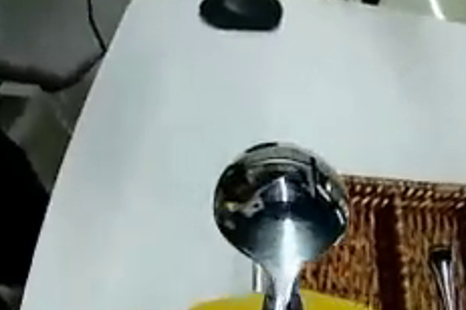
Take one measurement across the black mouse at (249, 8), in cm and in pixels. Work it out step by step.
Physical size ≈ 9.8 cm
Edge pixels: (200, 5), (281, 10)
Size in the image = √((281 − 200)² + (10 − 5)²) = 81 px
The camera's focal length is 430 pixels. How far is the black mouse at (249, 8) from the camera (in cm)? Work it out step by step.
Distance from the camera = focal length × physical size ÷ size in the image = 430 × 9.8 ÷ 81 = 52.0 cm
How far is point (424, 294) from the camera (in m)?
0.312
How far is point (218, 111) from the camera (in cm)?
41.6
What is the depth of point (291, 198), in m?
0.135
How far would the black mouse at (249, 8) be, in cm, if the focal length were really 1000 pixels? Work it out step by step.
Distance from the camera = focal length × physical size ÷ size in the image = 1000 × 9.8 ÷ 81 = 121.0 cm
